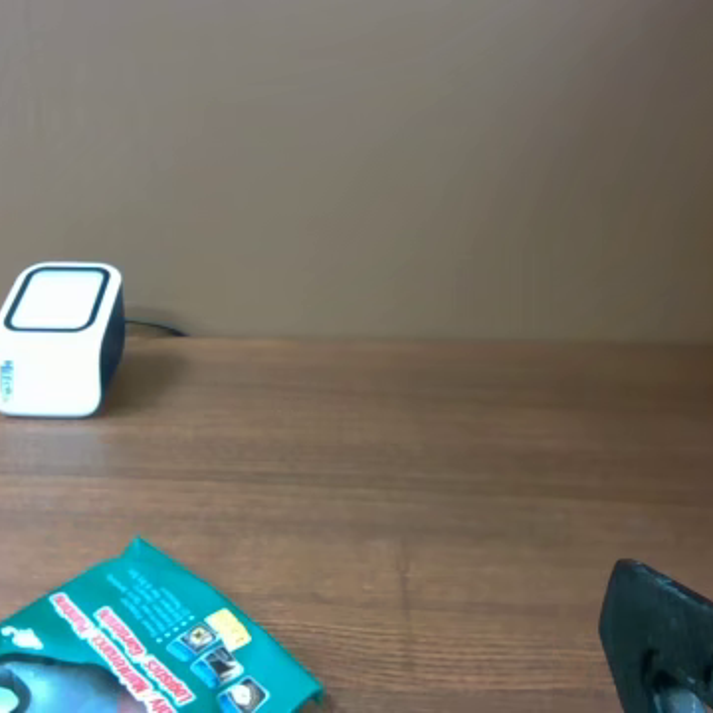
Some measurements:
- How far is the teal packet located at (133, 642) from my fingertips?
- 0.221 metres.
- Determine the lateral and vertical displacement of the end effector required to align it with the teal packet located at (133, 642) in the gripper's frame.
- 0.071 metres to the left; 0.162 metres down.
